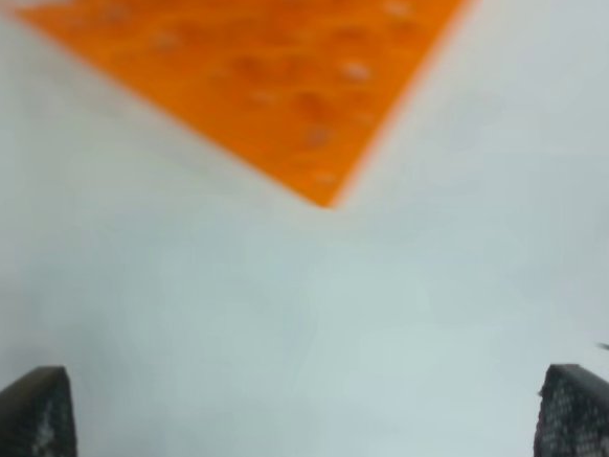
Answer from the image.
What three-part shift, in the hand's frame, reaches the rack at column 263, row 69? I need it in cm. Round it. Return JSON. Positive means right and down and forward. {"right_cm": -1, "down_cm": -3, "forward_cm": 23}
